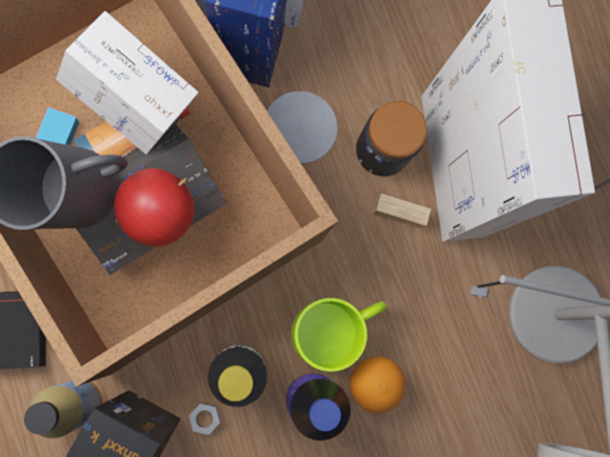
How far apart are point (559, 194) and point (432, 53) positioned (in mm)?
391

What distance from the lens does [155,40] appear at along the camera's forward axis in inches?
36.25

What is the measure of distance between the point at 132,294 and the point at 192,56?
30.4 centimetres

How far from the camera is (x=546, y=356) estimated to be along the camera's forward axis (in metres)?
0.891

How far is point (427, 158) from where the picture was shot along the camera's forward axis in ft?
3.046

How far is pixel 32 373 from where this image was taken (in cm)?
85.8

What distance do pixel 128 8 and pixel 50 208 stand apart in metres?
0.301

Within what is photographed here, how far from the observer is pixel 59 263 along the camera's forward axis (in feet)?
2.869

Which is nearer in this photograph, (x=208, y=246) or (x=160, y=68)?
(x=160, y=68)

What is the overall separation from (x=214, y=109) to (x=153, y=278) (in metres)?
0.224

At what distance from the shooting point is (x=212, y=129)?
91.0 centimetres

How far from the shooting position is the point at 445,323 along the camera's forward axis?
90.1 centimetres

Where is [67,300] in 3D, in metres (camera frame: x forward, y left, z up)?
(0.815, 0.266, -0.080)

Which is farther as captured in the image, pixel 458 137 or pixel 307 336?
pixel 307 336

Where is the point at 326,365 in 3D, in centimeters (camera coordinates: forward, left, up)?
(87.8, -2.6, -16.5)

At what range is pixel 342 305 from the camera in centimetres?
84.1

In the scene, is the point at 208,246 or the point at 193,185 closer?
the point at 193,185
